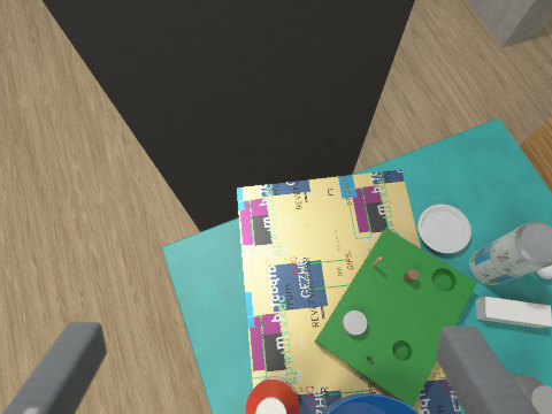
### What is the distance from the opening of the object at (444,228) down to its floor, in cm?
Roughly 1 cm

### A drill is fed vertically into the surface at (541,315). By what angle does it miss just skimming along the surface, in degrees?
Roughly 90 degrees

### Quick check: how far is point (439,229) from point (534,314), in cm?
Roughly 16 cm

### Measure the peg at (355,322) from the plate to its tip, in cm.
Roughly 2 cm

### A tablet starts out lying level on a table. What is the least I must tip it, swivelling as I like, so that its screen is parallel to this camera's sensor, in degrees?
Roughly 20 degrees

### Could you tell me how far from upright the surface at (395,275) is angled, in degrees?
Roughly 90 degrees

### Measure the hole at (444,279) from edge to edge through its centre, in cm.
Roughly 3 cm

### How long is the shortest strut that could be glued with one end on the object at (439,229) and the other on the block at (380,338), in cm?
Roughly 2 cm

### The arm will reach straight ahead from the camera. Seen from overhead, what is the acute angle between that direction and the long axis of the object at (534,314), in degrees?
Roughly 78 degrees

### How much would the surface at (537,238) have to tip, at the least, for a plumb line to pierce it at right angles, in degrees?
Roughly 0 degrees

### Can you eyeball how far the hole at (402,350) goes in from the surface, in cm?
Roughly 2 cm

